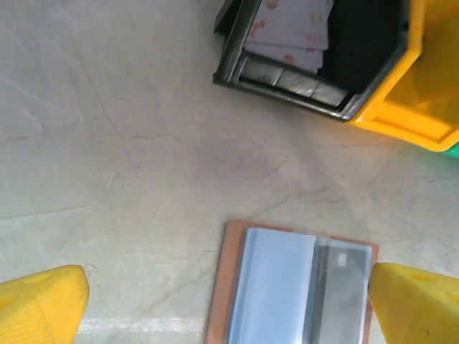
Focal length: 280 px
Operator: Before grasping the card at pixel column 343, row 294, what lateral and vertical alignment move is needed? Answer in a sentence.
Robot: Translate 10.2 cm to the right and 13.0 cm down.
Operator: Before grasping the holder at pixel column 276, row 287, what lateral and vertical alignment move is needed? Answer in a sentence.
Robot: Translate 3.9 cm to the right and 10.4 cm down.
Operator: Before grasping the black bin at pixel column 287, row 79, what lateral and vertical alignment move is needed? Answer in a sentence.
Robot: Translate 4.4 cm to the right and 4.4 cm up.
